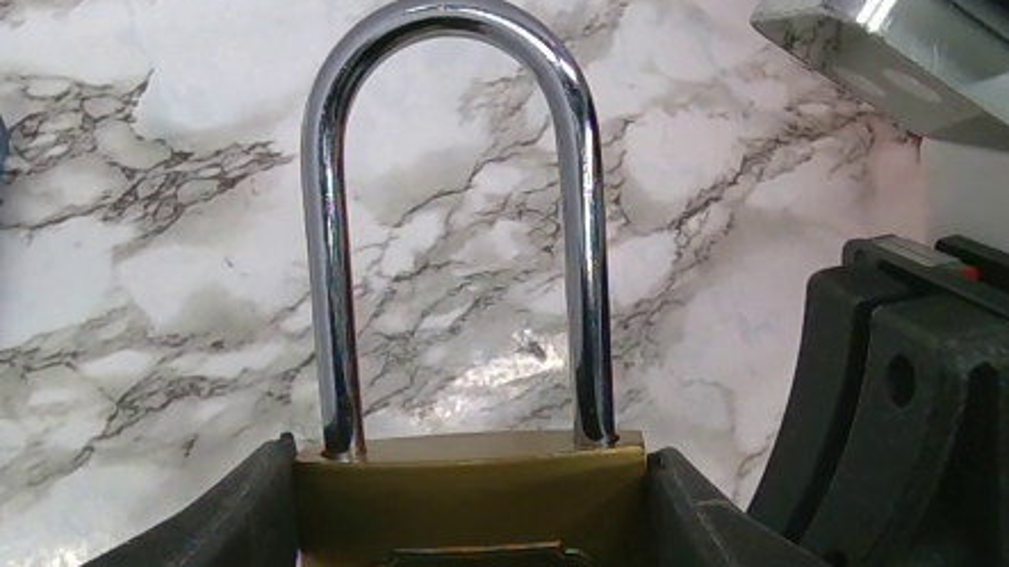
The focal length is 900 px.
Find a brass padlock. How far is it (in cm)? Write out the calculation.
Location: (472, 563)
Opposite edges: (317, 364), (608, 352)
Span in the image = √((608 - 317)² + (364 - 352)²) = 291 px
Physical span ≈ 4.5 cm
Depth = focal length × physical span / span in the image = 900 × 4.5 / 291 = 13.9 cm
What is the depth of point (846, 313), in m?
0.14
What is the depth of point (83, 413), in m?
0.29
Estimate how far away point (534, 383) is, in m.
0.34
